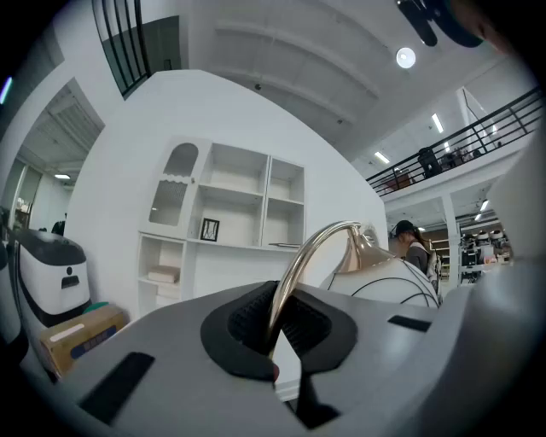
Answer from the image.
[INFO] farther item, pixel (378, 204) vs pixel (301, 136): pixel (378, 204)
[INFO] direct distance pixel (243, 149)–pixel (343, 146): 230.6 inches
[INFO] pixel (260, 189)-pixel (343, 146) closer to camera: pixel (260, 189)
[INFO] measured depth of pixel (243, 149): 32.5 inches
